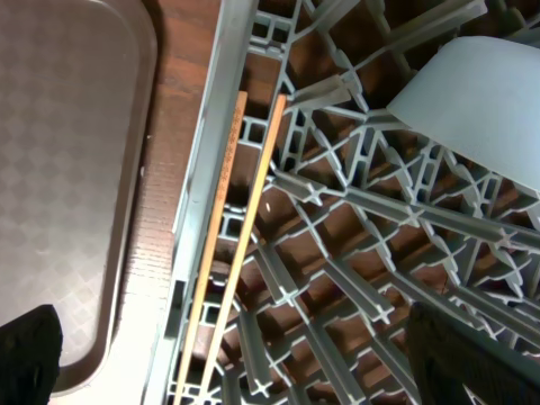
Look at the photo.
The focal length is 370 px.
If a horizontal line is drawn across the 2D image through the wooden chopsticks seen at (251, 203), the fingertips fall below it.
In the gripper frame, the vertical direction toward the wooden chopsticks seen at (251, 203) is down.
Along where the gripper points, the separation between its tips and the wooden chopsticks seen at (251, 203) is 15.5cm.
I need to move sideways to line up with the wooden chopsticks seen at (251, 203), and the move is 1.7cm right.
